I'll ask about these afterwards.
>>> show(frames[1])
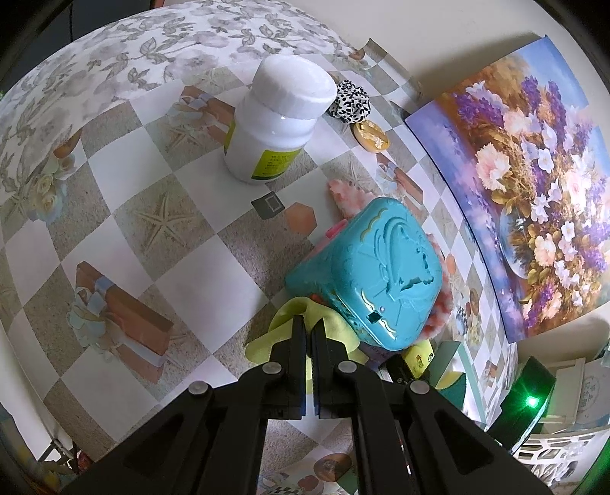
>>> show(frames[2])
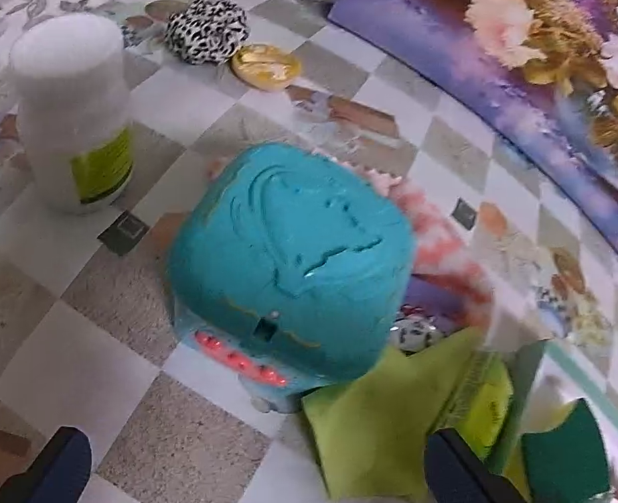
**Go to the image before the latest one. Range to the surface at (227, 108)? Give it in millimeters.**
The camera is 191 millimeters from the surface at (227, 108).

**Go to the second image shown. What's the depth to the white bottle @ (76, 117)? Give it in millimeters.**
Maybe 148 millimeters.

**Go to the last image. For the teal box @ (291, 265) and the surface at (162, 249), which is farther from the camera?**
The more distant is the surface at (162, 249).

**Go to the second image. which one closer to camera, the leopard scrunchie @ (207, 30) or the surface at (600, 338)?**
Pretty sure it's the leopard scrunchie @ (207, 30).

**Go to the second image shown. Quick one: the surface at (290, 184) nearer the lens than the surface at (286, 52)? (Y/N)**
Y

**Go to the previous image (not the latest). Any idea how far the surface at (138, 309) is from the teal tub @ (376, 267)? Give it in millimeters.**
Straight line: 160 millimeters.

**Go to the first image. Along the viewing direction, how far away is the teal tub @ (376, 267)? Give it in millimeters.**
It's about 119 millimeters away.

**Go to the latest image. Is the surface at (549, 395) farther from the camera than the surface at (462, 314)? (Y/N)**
Y

